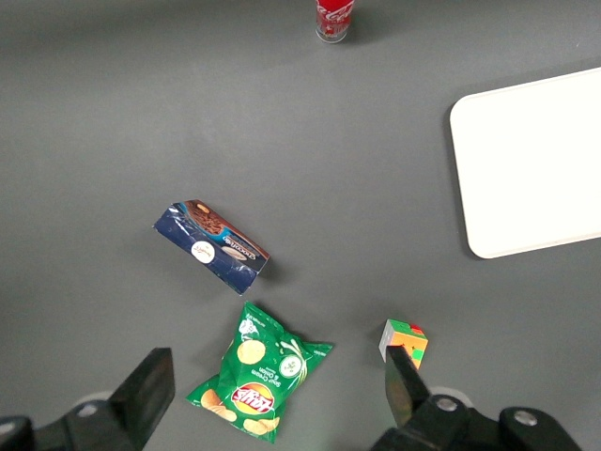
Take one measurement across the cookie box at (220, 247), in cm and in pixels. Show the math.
True size ~ 15.6 cm
Edges: (168, 207), (255, 275)
Size in the image = sqrt((255 - 168)**2 + (275 - 207)**2) = 110 px
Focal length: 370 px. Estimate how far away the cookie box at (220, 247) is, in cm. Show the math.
Distance from the camera = focal length * true size / size in the image = 370 * 15.6 / 110 = 52.5 cm
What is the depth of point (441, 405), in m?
0.102
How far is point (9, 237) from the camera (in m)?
0.560
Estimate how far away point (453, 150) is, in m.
0.548
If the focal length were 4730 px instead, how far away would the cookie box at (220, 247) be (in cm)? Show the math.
Distance from the camera = focal length * true size / size in the image = 4730 * 15.6 / 110 = 670.8 cm
